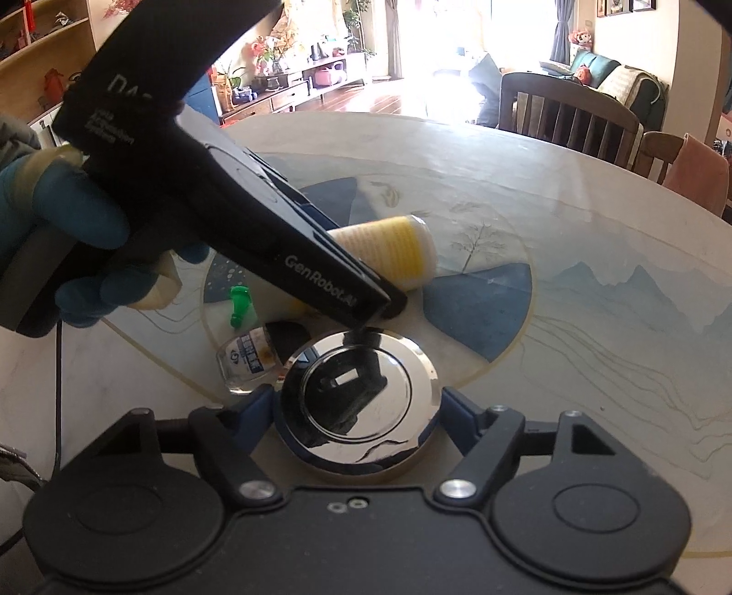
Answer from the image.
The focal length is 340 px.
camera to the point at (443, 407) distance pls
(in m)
Approx. 0.124 meters.
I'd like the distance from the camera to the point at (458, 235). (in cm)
Approx. 25.5 centimeters.
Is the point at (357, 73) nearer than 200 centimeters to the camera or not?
No.
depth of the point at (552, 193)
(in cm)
Approx. 29.3 centimeters.
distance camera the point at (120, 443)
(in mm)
Approx. 68 millimeters.
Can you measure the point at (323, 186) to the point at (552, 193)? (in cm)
Approx. 23.6 centimeters.
